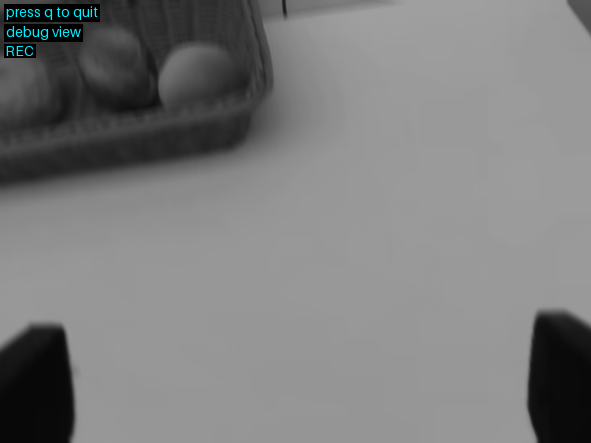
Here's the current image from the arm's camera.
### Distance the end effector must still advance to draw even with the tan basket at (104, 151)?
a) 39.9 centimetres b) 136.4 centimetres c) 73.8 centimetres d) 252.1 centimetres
a

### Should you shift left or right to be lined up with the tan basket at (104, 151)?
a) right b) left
b

